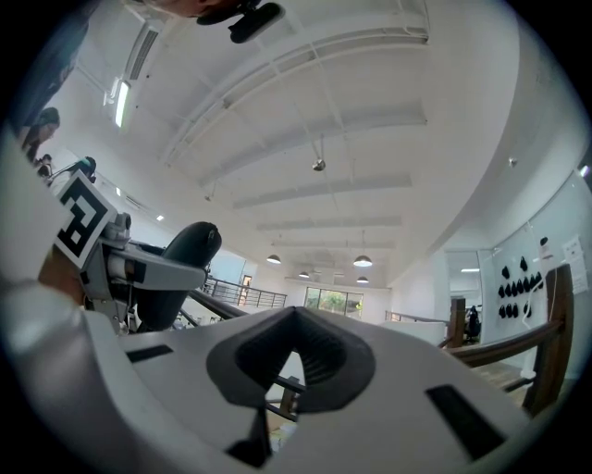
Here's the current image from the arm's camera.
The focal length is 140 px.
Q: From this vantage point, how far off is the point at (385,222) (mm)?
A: That's 4057 millimetres.
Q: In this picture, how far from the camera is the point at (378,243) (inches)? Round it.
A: Its depth is about 207 inches.
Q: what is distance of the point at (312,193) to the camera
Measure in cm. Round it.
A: Close to 377 centimetres.
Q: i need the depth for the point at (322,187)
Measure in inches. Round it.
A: 144 inches from the camera.
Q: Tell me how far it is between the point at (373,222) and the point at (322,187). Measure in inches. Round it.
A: Somewhere around 83 inches.
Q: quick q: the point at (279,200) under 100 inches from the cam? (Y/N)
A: N
